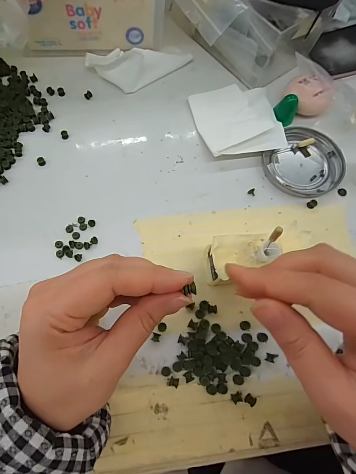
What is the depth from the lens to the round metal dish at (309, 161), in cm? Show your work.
Edge pixels: (261, 163), (346, 163)
Real span across the view: about 8.7 cm
Span in the image = 346 - 261 = 85 px
Focal length: about 290 px
Distance from the camera = focal length * real span / span in the image = 290 * 8.7 / 85 = 29.7 cm
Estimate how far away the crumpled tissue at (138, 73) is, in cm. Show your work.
Edge pixels: (85, 65), (192, 60)
Real span across the view: about 12.2 cm
Span in the image = sqrt((192 - 85)^2 + (65 - 60)^2) = 107 px
Distance from the camera = focal length * real span / span in the image = 290 * 12.2 / 107 = 33.1 cm
